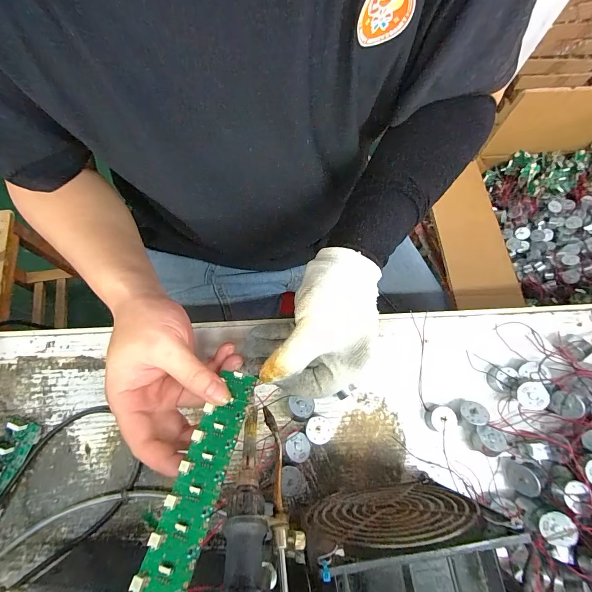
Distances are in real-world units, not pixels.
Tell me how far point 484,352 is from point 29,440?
0.43 meters

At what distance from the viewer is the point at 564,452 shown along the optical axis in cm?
28.1

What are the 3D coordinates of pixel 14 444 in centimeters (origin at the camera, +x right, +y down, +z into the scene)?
(-25.0, 13.2, 26.6)

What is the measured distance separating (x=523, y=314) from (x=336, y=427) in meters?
0.23

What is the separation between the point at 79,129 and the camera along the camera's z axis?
25.1 cm

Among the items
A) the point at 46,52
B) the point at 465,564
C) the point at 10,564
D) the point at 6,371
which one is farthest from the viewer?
the point at 6,371

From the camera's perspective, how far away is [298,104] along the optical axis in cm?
24.4

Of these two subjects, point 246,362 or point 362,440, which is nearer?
point 246,362

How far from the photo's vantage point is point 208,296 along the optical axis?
1.475 ft

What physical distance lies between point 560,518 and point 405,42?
0.37m

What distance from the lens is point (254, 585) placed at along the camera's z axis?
0.463 feet

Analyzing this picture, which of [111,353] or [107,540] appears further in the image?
[107,540]

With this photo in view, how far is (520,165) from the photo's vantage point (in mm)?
607

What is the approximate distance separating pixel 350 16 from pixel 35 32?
198mm

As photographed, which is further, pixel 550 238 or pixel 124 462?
pixel 550 238

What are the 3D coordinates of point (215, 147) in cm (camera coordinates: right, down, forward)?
(-7.2, -13.0, 27.0)

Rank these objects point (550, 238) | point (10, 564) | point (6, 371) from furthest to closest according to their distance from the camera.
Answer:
point (550, 238) > point (6, 371) > point (10, 564)

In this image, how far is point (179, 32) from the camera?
0.640 ft

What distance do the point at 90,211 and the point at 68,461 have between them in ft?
0.77

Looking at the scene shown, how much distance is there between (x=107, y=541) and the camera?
0.834 ft

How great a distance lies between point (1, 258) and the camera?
2.095 ft

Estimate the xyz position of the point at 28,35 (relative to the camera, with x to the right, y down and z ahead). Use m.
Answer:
(-0.168, -0.163, 0.187)

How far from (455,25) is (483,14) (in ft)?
0.06
